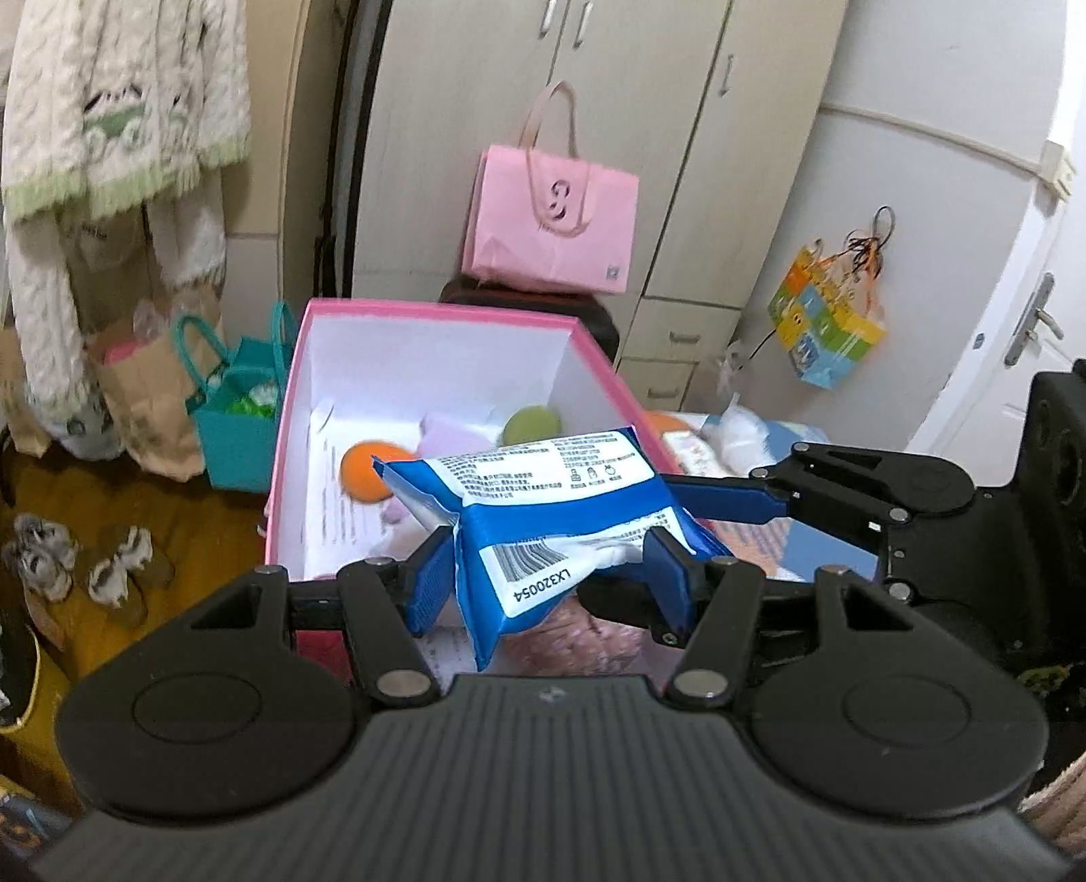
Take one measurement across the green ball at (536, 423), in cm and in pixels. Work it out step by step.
True size ≈ 4.6 cm
Edges: (503, 429), (560, 419)
Size in the image = √((560 - 503)² + (429 - 419)²) = 58 px
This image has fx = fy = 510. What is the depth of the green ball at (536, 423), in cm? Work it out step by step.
Depth = focal length × true size / size in the image = 510 × 4.6 / 58 = 40.4 cm
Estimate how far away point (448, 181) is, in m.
0.923
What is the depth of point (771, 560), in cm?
38.4
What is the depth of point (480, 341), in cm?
37.5
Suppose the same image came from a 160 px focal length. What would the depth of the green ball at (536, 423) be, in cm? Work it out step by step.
Depth = focal length × true size / size in the image = 160 × 4.6 / 58 = 12.7 cm
